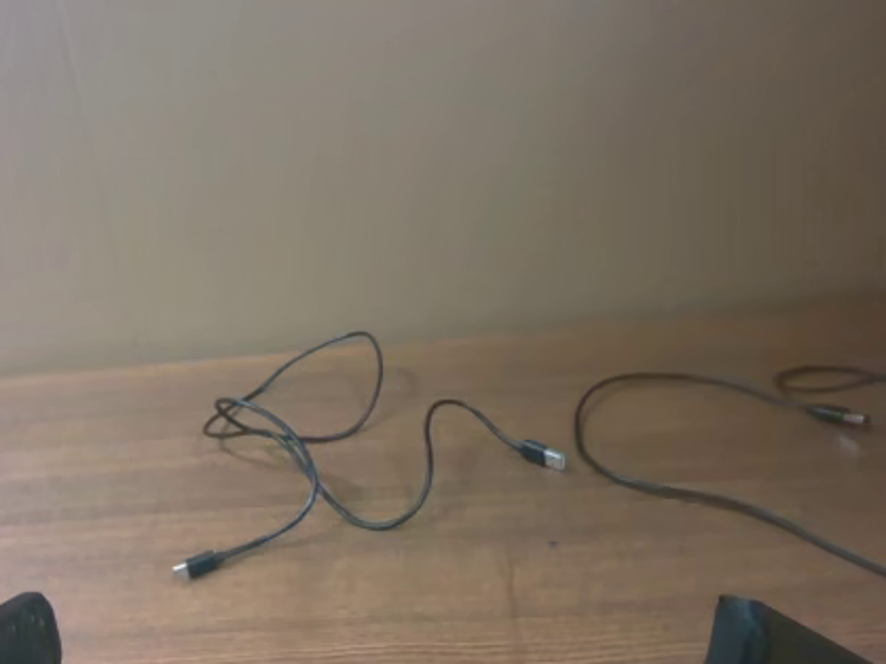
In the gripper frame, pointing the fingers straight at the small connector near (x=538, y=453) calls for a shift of 8.9 cm right and 15.1 cm down.
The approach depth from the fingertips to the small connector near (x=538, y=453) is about 30.3 cm.
